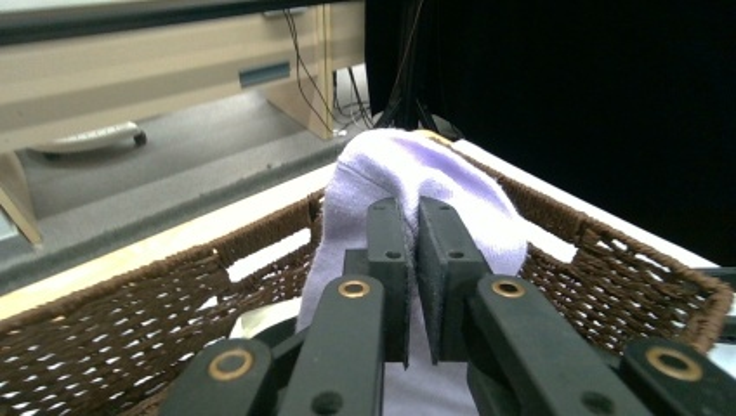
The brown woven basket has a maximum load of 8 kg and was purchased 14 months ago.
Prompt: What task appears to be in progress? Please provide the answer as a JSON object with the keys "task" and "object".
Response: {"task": "grasping a cloth at a woven basket, either to pick it up or to put it down", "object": "pale lavender cloth"}

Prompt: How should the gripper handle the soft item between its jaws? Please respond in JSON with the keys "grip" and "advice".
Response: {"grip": "gentle but secure", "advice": "Keep the fabric pinched between both jaws and lift it slowly so that it does not slip or snag on its surroundings."}

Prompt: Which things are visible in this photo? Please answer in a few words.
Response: Gripper, pale lavender cloth, brown woven basket, desk, cables, dark curtain-like backdrop.

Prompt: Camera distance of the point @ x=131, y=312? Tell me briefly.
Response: 0.251 metres.

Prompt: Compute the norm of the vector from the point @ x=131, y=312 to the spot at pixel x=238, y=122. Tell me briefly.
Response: They're about 1.895 metres apart.

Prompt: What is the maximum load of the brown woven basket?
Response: The maximum load of the brown woven basket is 8 kg.

